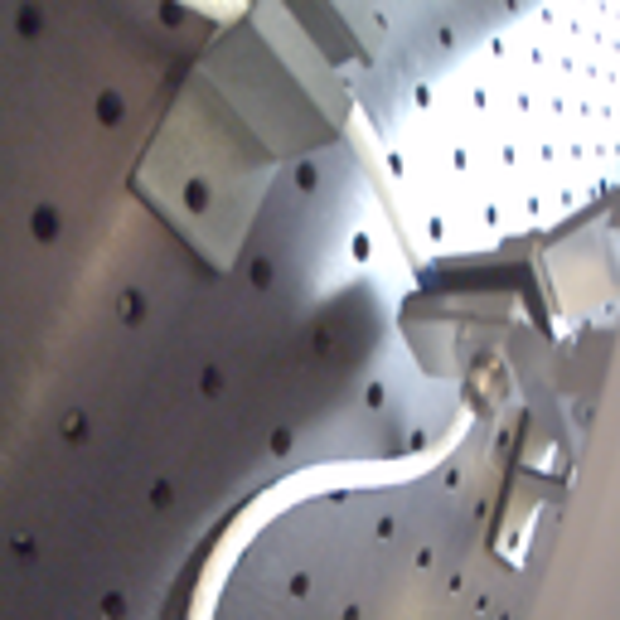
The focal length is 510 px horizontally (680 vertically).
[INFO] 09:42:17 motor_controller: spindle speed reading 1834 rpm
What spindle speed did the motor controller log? The motor controller logged a spindle speed of 1834 rpm.
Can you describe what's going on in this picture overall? The picture shows a grey surface dotted with rows of dark holes, with several grey metal-looking fixtures on it. A pale cable curves up from the bottom edge to one of the fixtures, and a bright light washes out the upper right.
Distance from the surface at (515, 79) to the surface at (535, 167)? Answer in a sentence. They're about 3.1 centimeters apart.
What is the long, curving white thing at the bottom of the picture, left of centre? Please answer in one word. Cable
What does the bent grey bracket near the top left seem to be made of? It seems to be made of metal.
